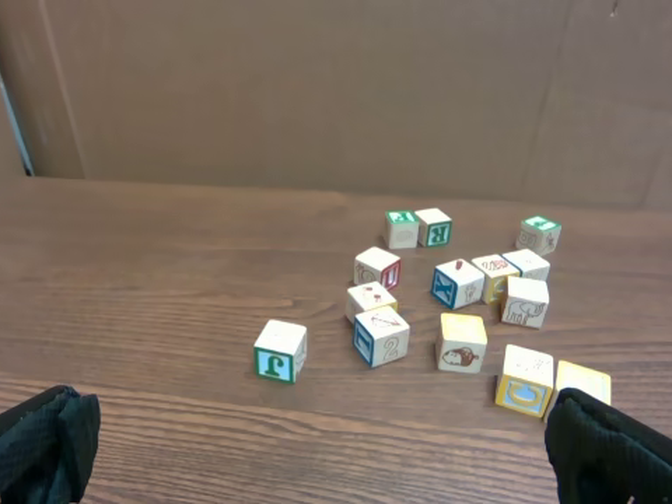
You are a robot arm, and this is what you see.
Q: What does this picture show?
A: Several toy blocks with letters and pictures on them are scattered on a brown wood-grain surface in front of a plain brown wall, with two black gripper fingers at the bottom corners.
Q: Tell me: the brown cardboard wall at x=346, y=83 or the green letter at x=272, y=371, which is nearer the camera? Return JSON.
A: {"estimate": "green letter"}
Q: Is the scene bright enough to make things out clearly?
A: Yes, the scene is lit well enough to make things out clearly.
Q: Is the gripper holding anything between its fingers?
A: No, the gripper is not holding anything.
Q: How far are the green letter at x=272, y=371 and the brown cardboard wall at x=346, y=83 from each other? (Unit: millimetres) Return JSON.
A: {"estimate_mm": 394}
